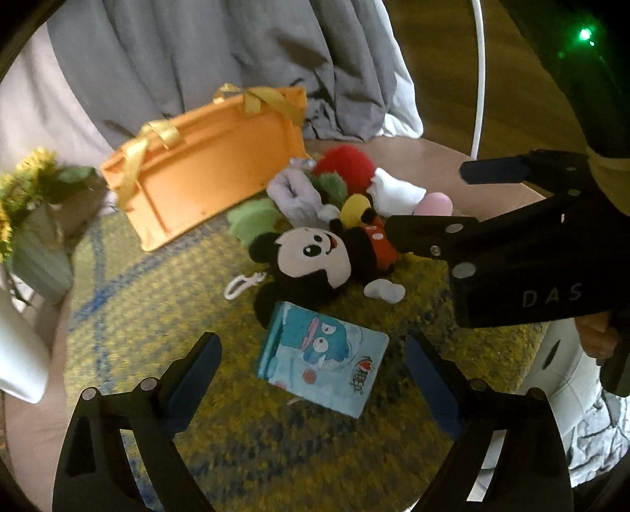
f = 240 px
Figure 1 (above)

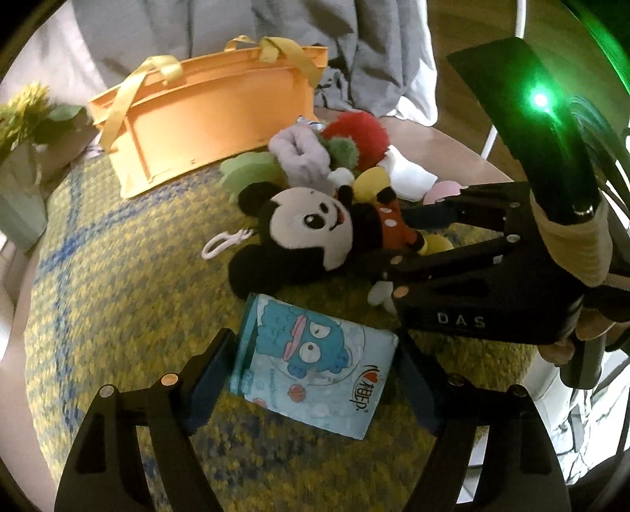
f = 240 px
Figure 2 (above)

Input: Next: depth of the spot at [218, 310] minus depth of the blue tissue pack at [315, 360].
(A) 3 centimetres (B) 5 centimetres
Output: B
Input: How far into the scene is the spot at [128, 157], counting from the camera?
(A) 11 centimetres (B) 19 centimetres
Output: B
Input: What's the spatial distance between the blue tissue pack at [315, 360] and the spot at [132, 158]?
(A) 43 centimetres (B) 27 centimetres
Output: B
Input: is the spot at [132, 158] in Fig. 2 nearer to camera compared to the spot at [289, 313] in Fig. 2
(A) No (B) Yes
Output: A
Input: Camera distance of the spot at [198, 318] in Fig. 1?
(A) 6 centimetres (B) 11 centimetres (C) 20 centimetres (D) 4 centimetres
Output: C
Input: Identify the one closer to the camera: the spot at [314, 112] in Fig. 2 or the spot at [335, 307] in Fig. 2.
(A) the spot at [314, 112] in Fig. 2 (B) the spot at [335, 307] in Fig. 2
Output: B
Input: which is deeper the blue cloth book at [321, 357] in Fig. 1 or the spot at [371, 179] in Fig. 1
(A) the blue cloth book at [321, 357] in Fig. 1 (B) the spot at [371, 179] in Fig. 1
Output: B
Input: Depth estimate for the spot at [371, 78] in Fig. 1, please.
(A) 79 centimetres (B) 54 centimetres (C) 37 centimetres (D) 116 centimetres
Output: C
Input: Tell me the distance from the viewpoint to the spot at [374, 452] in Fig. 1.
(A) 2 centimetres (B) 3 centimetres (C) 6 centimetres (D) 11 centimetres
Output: D
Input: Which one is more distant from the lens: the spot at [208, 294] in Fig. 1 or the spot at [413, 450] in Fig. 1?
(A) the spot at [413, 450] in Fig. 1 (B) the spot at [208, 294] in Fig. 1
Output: B
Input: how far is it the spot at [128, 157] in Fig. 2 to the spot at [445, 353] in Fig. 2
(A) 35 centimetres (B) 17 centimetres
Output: A
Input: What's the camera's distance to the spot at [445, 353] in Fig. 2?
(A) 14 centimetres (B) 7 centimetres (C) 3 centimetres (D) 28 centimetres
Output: A
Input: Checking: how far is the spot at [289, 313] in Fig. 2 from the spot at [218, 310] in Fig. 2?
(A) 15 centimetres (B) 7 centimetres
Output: B
